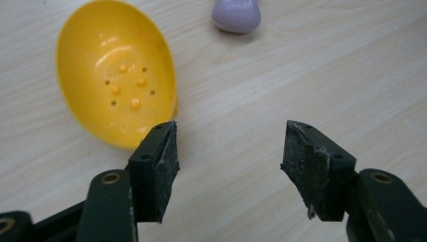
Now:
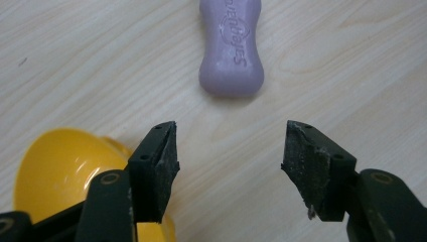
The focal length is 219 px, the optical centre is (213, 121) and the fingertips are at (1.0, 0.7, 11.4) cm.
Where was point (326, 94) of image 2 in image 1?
[309, 46]
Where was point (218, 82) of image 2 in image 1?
[226, 12]
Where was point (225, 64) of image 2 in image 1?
[232, 1]
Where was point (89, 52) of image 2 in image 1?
out of view
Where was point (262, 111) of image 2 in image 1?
[258, 50]
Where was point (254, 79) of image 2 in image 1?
[253, 13]
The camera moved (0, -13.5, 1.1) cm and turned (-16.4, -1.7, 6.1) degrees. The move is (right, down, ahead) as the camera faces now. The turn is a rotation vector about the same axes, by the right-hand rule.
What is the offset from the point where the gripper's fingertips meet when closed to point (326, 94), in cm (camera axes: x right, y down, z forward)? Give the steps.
Same point in image 1: (309, 46)
Lens distortion: small
Corrected for the turn = (309, 46) rotated by (16.4, 1.7, -6.1) degrees = (320, -49)
Disparity in y = -49 − 94 = -143 px
Pixels from centre = -49 − 121 = -170 px
Depth = (focal length × move down − pixels from centre × move ahead) ÷ disparity = (219 × (-13.5) − (-170) × 1.1) ÷ (-143) = (-2956.5 − (-187)) ÷ (-143) = -2769.5 ÷ (-143) = 19.4 cm
Right of the camera = (x − centre x) × depth ÷ focal length = (326 − 213) × 19.4 ÷ 219 = 10.0 cm
Down from the camera = (y − centre y) × depth ÷ focal length = (94 − 121) × 19.4 ÷ 219 = -2.4 cm
Offset = (right, down, depth) − fingertips = (10.0, -2.4, 19.4) − (1.0, 0.7, 11.4) = (9.0, -3.1, 8.0) cm
If I closed now, would that point be between the fingertips? no
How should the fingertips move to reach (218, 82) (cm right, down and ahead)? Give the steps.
Same point in image 1: (226, 12)
Lens distortion: small
Corrected for the turn = (226, 12) rotated by (16.4, 1.7, -6.1) degrees = (218, -84)
Disparity in y = -84 − 82 = -166 px
Pixels from centre = -84 − 121 = -205 px
Depth = (focal length × move down − pixels from centre × move ahead) ÷ disparity = (219 × (-13.5) − (-205) × 1.1) ÷ (-166) = (-2956.5 − (-225.5)) ÷ (-166) = -2731 ÷ (-166) = 16.5 cm
Right of the camera = (x − centre x) × depth ÷ focal length = (218 − 213) × 16.5 ÷ 219 = 0.4 cm
Down from the camera = (y − centre y) × depth ÷ focal length = (82 − 121) × 16.5 ÷ 219 = -2.9 cm
Offset = (right, down, depth) − fingertips = (0.4, -2.9, 16.5) − (1.0, 0.7, 11.4) = (-0.6, -3.6, 5.1) cm
If I closed now, would that point be between the fingertips? no
